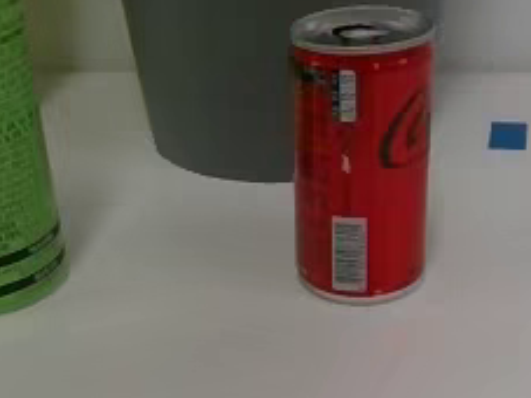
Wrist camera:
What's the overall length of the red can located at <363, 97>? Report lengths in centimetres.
11.3 centimetres
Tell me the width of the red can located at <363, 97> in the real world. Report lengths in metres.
0.048 metres
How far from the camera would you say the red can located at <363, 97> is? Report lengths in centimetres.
32.0 centimetres
